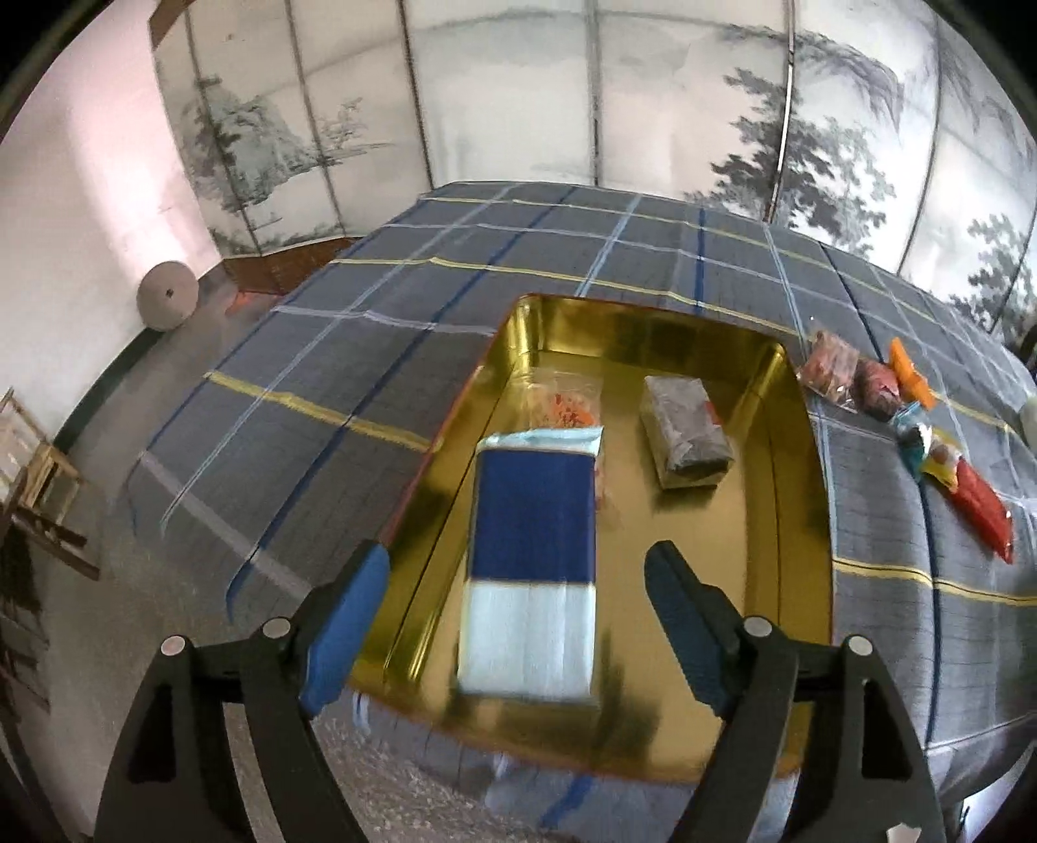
Edge to edge, the blue-and-white packet at column 532, row 558 spans 5 centimetres.
Comparing the plaid tablecloth at column 312, row 364 and the gold tin at column 798, row 519, the smaller distance from the camera belongs to the gold tin.
Comparing the blue-and-white packet at column 532, row 558 with the grey wrapped block at column 684, row 432, the nearer to the camera is the blue-and-white packet.
Between the plaid tablecloth at column 312, row 364 and the blue-and-white packet at column 532, row 558, the distance is 25 centimetres.
